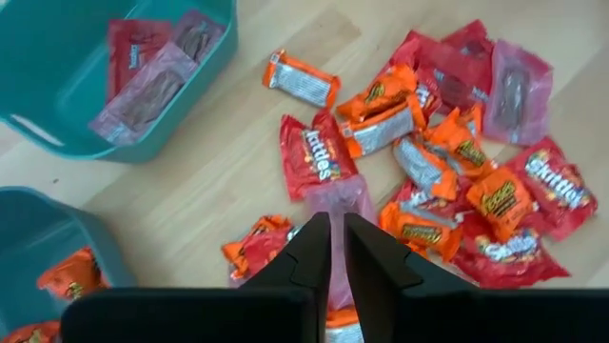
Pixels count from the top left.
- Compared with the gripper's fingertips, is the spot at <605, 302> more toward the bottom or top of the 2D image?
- bottom
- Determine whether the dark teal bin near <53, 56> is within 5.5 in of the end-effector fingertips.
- no
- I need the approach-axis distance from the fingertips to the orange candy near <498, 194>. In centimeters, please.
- about 16.2 cm
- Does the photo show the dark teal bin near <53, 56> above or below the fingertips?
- above
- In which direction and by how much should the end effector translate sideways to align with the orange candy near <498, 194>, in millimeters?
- 165 mm right
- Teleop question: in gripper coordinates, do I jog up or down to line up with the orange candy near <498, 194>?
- down
